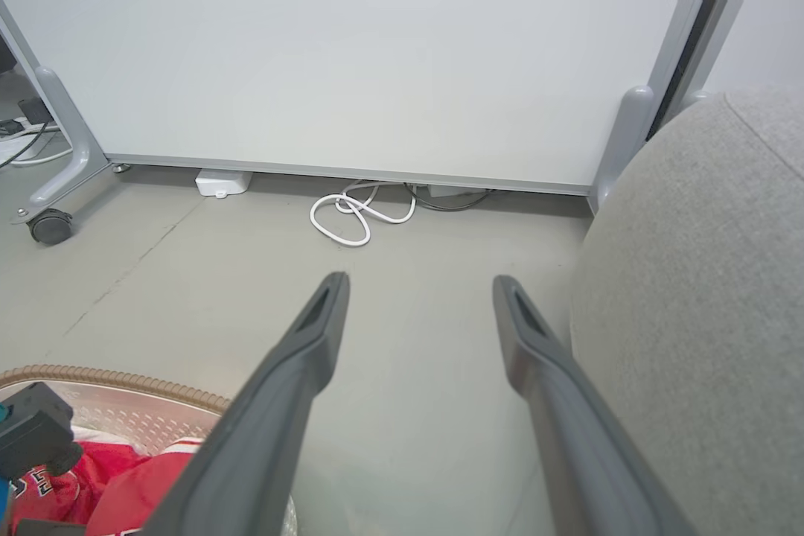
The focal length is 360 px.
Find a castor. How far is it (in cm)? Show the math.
Pixel: (48, 225)
Endpoints: (43, 210), (59, 243)
Span in pixels = sqrt((59 - 43)^2 + (243 - 210)^2) = 37 px
Physical span ≈ 6.1 cm
Distance from the camera = focal length * physical span / span in pixels = 360 * 6.1 / 37 = 59.4 cm
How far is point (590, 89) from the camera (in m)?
0.500
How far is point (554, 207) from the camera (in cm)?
69.8
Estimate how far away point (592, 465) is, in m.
0.056
